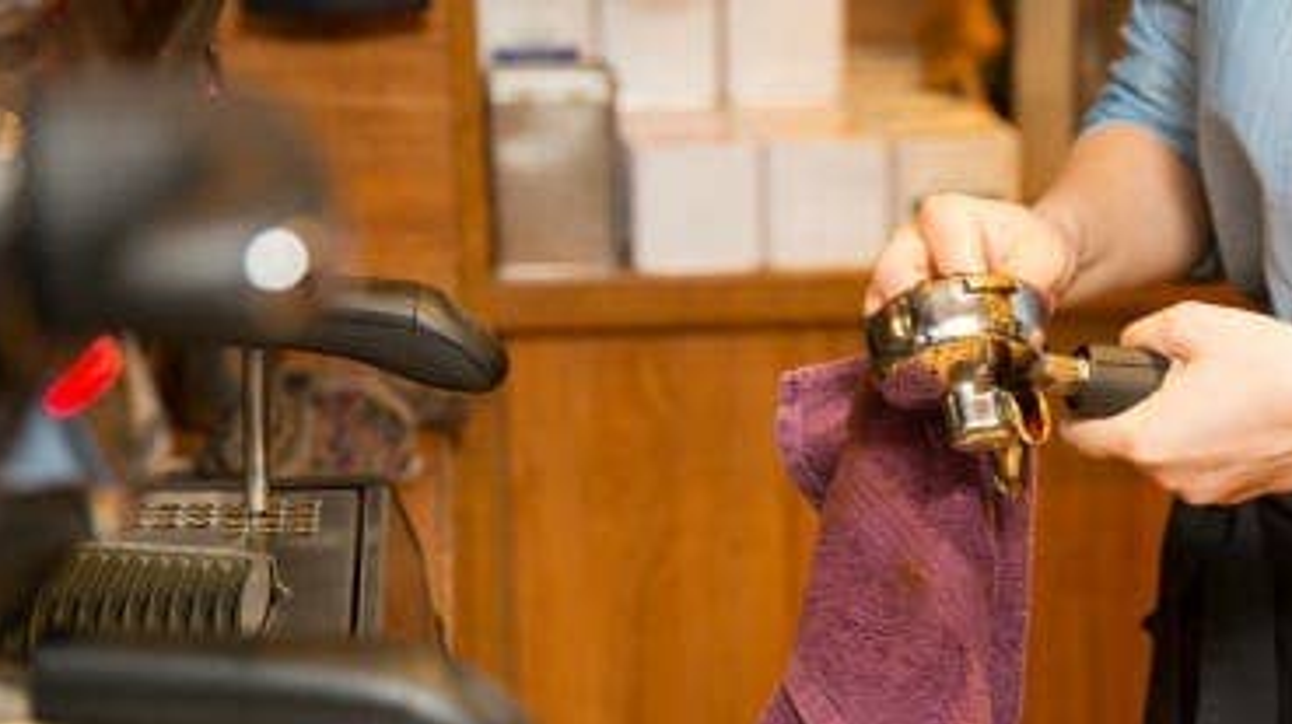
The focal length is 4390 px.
How far into the scene is the brass portafilter basket seen at [996, 368], counting from the camera?
(a) 1.02 m
(b) 1.89 m

(b) 1.89 m

How far off is the stacked white box seen at [691, 194] from whoever took this picture?
(a) 1.50 m
(b) 2.69 m

(b) 2.69 m

Ranking the surface at [491, 96] and the purple cloth seen at [898, 648] by distance from the camera, which comes out farther?
(a) the purple cloth seen at [898, 648]
(b) the surface at [491, 96]

(b) the surface at [491, 96]

